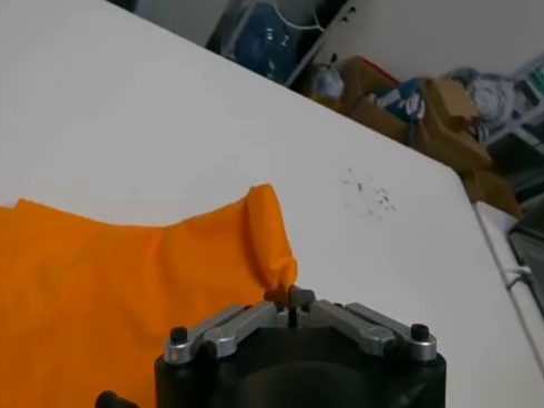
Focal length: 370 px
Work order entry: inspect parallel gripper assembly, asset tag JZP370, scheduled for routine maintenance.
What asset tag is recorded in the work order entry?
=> Asset tag JZP370
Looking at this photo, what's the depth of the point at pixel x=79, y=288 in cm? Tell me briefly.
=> 26.9 cm or so.
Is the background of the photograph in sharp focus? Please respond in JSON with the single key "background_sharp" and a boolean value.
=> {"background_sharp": false}
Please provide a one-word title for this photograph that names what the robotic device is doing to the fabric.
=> Gripping
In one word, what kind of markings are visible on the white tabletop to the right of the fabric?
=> Specks
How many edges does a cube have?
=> A cube has twelve edges.
